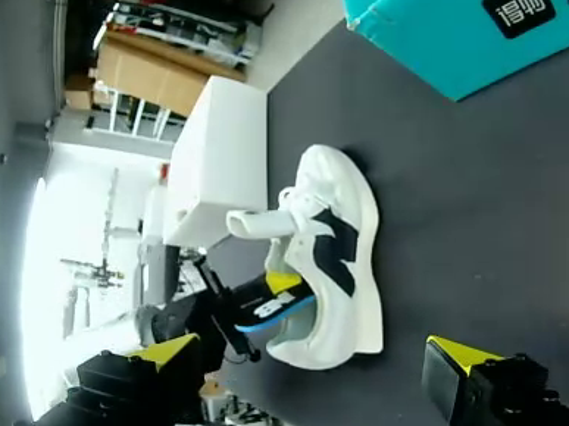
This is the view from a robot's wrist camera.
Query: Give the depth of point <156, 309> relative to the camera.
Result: 0.369 metres.
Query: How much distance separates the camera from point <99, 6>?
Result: 2.979 metres.
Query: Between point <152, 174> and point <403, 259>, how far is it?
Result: 5.210 metres.
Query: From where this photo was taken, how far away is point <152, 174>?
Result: 4.907 metres.
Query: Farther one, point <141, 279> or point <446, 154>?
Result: Point <141, 279>.
